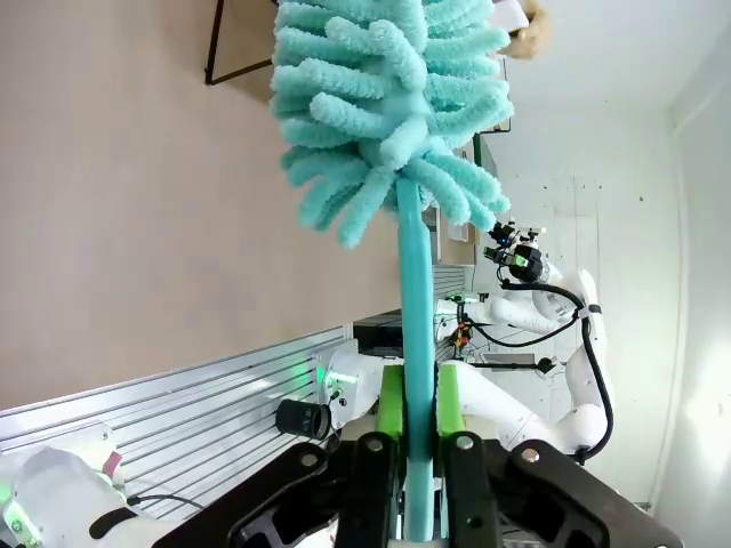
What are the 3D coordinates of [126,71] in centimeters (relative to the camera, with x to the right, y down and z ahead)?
(-27.7, -24.0, 37.7)

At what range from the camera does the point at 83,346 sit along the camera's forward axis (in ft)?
1.154

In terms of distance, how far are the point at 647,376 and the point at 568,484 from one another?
4059 millimetres

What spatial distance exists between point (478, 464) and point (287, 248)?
0.633 metres

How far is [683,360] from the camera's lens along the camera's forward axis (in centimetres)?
287.5

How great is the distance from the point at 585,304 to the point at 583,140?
2991 millimetres

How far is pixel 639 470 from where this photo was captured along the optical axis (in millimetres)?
3184

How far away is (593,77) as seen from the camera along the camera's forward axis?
105.26 inches

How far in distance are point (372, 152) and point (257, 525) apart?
112 millimetres

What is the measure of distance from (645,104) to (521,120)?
1.222 metres

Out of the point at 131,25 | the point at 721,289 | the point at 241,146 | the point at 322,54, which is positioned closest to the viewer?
the point at 322,54

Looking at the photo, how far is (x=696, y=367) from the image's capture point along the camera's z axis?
2.569 m

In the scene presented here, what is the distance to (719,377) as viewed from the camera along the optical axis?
2.110m

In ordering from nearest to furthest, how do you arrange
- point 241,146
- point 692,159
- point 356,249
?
point 241,146, point 356,249, point 692,159

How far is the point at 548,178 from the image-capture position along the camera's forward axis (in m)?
3.484

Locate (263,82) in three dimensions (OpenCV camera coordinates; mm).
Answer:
(-171, -326, 617)

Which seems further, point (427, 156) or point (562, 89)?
point (562, 89)

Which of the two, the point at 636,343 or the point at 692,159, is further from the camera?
the point at 636,343

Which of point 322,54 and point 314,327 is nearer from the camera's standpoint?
point 322,54

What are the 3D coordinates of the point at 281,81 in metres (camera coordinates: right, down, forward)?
(-0.028, -0.066, 0.126)

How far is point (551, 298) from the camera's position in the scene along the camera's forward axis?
1087mm

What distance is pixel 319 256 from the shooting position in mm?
790

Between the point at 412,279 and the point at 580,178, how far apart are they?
12.688 ft
